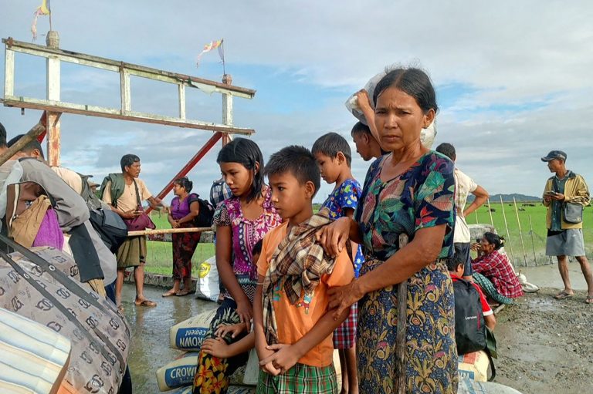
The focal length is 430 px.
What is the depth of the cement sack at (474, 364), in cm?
297.4
